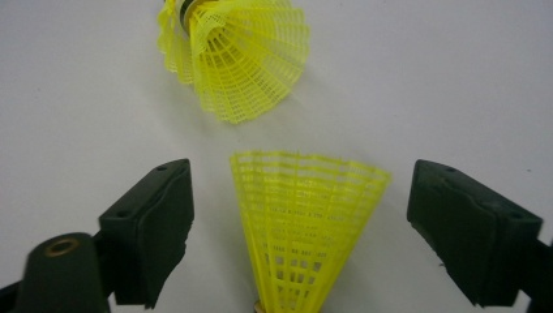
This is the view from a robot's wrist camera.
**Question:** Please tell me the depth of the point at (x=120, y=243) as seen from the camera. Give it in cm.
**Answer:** 6.3 cm, roughly.

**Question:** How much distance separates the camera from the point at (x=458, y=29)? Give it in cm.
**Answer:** 20.7 cm, roughly.

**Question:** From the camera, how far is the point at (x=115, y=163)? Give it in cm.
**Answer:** The camera is 14.6 cm from the point at (x=115, y=163).

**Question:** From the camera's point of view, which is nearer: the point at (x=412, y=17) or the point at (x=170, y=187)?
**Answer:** The point at (x=170, y=187) is the nearer one.

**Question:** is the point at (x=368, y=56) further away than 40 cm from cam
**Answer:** No.

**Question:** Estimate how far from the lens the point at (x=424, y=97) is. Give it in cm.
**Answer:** Its depth is about 17.8 cm.

